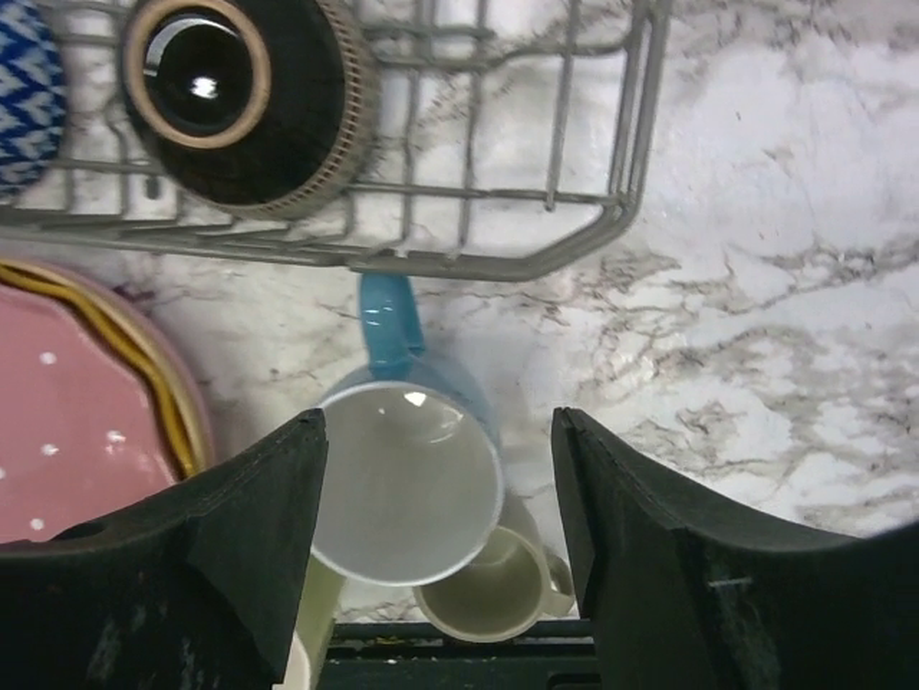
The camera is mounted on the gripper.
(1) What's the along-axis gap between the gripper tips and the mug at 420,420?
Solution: 7.4 cm or so.
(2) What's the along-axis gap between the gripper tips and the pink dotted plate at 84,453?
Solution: 5.5 cm or so.
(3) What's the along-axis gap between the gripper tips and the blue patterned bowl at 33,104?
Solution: 17.0 cm or so.
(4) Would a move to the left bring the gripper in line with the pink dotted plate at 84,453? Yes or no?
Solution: yes
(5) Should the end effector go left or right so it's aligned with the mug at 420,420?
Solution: It's left for the mug at 420,420.
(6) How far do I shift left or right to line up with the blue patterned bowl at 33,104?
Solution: It's 19.0 cm to the left.
